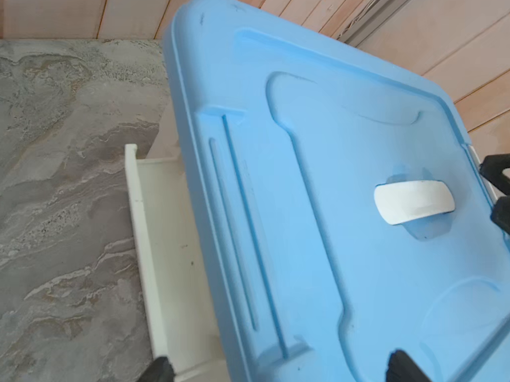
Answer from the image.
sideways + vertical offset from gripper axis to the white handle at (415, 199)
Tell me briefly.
You'd move 3.8 inches right and 1.1 inches down.
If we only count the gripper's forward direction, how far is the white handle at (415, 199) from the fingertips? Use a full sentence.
Moving straight along its axis, the tool tip reaches the level of the white handle at (415, 199) after 5.6 inches.
